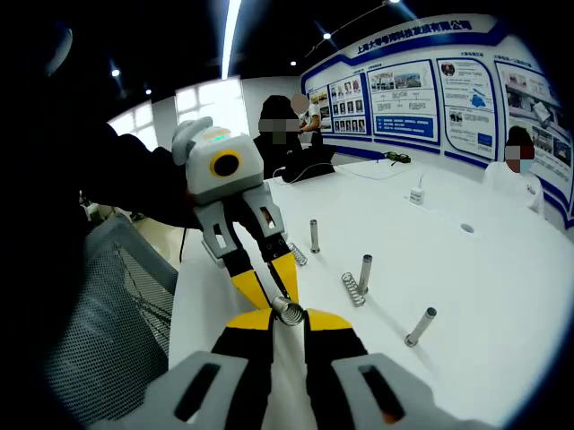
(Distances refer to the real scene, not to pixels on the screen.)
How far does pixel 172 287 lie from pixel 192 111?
15.303 feet

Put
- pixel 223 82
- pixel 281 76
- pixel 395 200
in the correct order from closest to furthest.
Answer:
1. pixel 395 200
2. pixel 223 82
3. pixel 281 76

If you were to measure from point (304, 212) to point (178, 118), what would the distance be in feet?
15.235

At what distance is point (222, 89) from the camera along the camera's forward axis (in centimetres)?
347.9

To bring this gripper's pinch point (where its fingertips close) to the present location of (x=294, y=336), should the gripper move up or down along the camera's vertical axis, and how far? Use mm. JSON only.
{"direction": "down", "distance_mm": 66}

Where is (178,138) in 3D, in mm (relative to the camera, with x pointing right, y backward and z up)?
(-101, -139, 76)

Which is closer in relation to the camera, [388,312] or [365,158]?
[388,312]

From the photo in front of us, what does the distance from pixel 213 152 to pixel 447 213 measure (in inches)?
20.34

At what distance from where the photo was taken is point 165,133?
3.430 meters

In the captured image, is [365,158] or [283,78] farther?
[283,78]

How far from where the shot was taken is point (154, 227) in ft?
8.314

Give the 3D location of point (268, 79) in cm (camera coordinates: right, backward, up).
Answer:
(-53.3, -371.6, 355.7)

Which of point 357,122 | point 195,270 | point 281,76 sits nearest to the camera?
point 195,270

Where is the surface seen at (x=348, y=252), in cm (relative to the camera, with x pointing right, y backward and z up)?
(9.8, -30.4, -5.1)

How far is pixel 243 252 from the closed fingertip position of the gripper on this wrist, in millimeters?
66

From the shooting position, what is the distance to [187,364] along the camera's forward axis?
0.144ft

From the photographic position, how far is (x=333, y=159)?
3.884 m

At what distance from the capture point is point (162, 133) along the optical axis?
339.5cm

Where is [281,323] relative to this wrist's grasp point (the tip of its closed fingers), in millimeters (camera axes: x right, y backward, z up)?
(-14, -75, -59)

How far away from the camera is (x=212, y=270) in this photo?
0.304 m

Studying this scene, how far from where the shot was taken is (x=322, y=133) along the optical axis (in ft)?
12.809

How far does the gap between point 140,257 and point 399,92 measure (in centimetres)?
281.9

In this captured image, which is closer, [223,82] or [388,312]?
[388,312]

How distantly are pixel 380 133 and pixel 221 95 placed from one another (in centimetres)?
360.9

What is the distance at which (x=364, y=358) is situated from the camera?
0.051 metres

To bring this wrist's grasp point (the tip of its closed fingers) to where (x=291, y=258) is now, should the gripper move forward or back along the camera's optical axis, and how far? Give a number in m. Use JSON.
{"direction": "forward", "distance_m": 0.035}

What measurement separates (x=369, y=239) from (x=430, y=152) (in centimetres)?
222.2
